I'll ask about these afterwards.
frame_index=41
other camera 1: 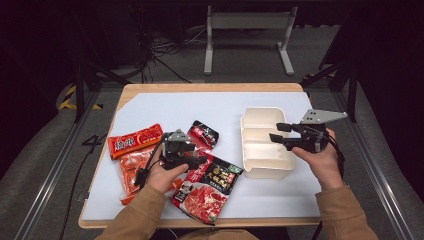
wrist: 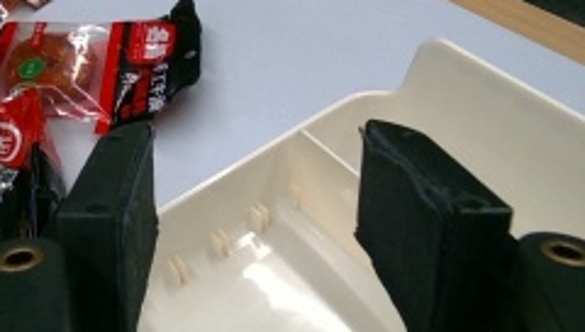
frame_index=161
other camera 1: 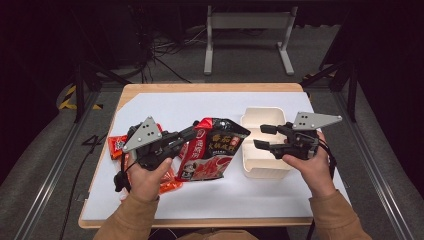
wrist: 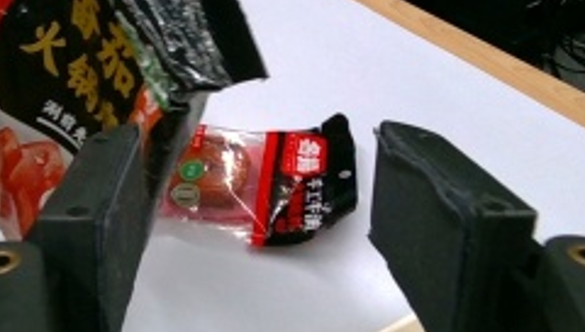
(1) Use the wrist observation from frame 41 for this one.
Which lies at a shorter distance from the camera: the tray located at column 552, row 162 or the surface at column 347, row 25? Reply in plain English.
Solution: The tray located at column 552, row 162, by the look of it.
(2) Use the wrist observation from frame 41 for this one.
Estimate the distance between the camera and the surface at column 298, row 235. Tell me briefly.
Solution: Roughly 27.9 cm.
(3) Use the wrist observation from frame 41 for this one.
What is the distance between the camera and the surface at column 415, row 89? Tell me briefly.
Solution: Approximately 26.7 cm.
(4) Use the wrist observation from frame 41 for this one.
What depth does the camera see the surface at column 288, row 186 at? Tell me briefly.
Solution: I'd say 27.8 cm.
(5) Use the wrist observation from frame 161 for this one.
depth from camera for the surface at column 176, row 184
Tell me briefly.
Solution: I'd say 35.2 cm.
